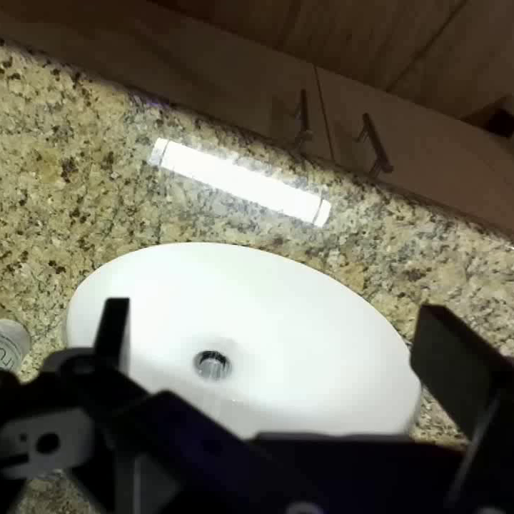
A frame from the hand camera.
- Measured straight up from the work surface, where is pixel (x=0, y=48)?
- 0.000 m.
